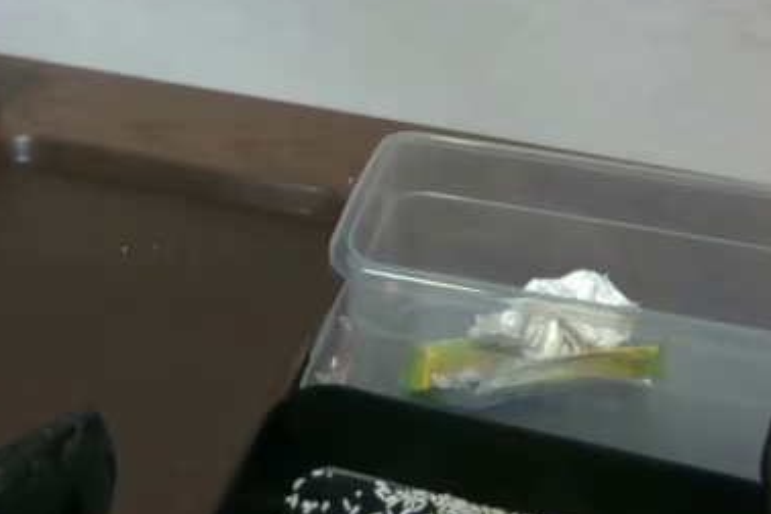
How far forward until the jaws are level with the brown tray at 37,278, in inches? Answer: 9.8
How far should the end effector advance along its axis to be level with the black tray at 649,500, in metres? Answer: 0.111
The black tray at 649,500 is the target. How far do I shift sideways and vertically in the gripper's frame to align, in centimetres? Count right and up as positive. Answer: [+8.4, -12.8]
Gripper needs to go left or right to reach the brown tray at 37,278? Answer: left
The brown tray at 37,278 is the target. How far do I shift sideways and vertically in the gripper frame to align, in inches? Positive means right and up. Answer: [-8.6, -4.4]
